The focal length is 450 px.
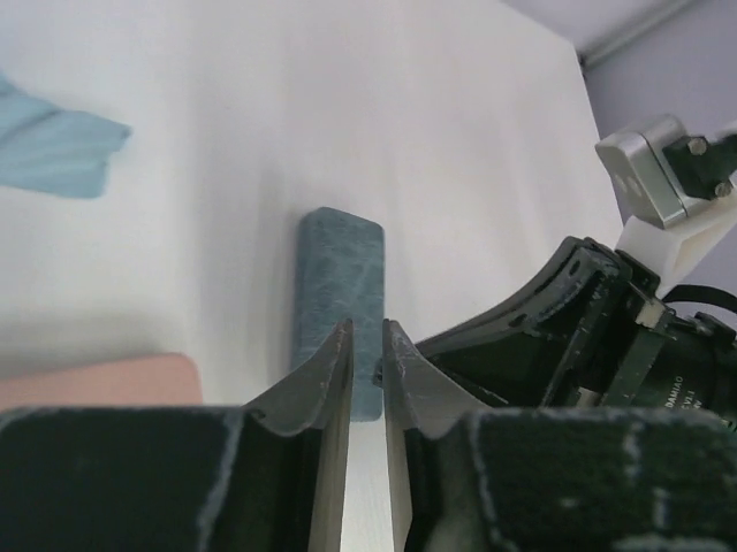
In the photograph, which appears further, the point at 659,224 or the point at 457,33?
the point at 457,33

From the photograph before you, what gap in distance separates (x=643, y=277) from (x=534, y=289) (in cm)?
4.9

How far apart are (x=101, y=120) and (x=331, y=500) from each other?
302mm

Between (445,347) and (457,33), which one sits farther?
(457,33)

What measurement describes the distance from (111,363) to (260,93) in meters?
0.252

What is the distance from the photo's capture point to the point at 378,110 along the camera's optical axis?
46.5cm

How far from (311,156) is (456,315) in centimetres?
21.1

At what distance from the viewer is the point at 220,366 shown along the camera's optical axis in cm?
30.7

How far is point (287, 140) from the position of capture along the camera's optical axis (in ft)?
1.270

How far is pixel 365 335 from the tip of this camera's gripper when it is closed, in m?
0.198

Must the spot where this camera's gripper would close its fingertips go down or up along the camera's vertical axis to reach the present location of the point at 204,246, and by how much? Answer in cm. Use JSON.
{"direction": "up", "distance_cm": 4.1}

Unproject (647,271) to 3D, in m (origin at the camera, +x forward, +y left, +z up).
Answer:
(0.187, -0.115, 0.003)

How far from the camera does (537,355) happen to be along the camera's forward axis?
20.7 cm

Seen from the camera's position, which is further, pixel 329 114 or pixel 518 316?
pixel 329 114

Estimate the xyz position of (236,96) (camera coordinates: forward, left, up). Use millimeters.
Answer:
(368, 112, 151)

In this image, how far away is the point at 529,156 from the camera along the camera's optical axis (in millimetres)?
624

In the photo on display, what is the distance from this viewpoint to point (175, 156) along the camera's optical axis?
0.325 m

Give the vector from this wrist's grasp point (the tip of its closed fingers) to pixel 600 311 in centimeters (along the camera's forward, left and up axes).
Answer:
(3.7, -9.7, 0.5)

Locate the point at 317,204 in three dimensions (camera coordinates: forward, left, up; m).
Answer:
(0.389, 0.048, 0.065)

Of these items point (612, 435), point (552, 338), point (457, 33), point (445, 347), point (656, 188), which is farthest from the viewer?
point (457, 33)

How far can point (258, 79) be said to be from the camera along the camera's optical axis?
38.5cm

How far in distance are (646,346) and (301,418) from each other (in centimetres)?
15.9

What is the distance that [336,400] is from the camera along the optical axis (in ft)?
0.284

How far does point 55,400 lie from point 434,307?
1.025 ft

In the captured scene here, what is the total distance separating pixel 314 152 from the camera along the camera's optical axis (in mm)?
402

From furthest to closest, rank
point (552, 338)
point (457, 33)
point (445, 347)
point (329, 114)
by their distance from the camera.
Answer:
point (457, 33) → point (329, 114) → point (445, 347) → point (552, 338)

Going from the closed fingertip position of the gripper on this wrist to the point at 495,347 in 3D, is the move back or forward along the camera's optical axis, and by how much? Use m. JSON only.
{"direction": "forward", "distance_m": 0.063}
